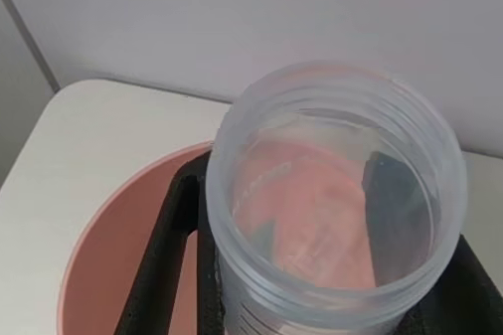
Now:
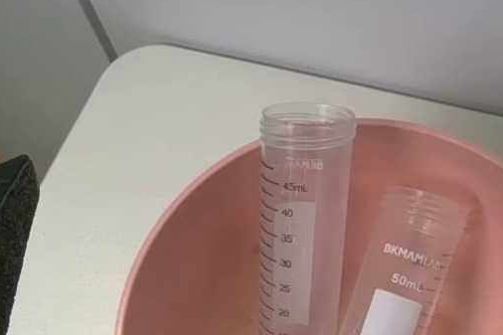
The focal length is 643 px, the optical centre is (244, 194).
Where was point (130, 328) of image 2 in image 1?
[70, 302]
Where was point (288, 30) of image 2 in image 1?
[200, 67]
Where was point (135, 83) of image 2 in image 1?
[75, 112]
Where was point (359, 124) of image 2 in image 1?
[246, 142]
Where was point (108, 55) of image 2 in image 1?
[52, 87]
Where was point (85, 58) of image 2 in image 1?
[32, 90]
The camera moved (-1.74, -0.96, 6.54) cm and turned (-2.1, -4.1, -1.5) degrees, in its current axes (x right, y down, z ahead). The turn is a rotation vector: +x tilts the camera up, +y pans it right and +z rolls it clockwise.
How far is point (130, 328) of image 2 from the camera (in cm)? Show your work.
Same point in image 1: (70, 302)
Lens distortion: small
Without the rotation = (70, 302) rotated by (2.1, 4.1, 1.5) degrees = (117, 272)
Shift in y = 272 − 328 = -56 px
Pixels from centre = 272 − 194 = 78 px
Depth = (focal length × move down − pixels from centre × move ahead) / shift = (643 × (-0.96) − 78 × 6.54) / (-56) = (-617.28 − 510.12) / (-56) = -1127.4 / (-56) = 20.1 cm
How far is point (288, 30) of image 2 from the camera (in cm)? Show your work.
Same point in image 1: (200, 67)
Lens distortion: small
Without the rotation = (200, 67) rotated by (2.1, 4.1, 1.5) degrees = (250, 42)
Shift in x = 250 − 288 = -38 px
Pixels from centre = 250 − 244 = 6 px
Depth = (focal length × move right − pixels from centre × move ahead) / shift = (643 × (-1.74) − 6 × 6.54) / (-38) = (-1118.82 − 39.24) / (-38) = -1158.06 / (-38) = 30.5 cm
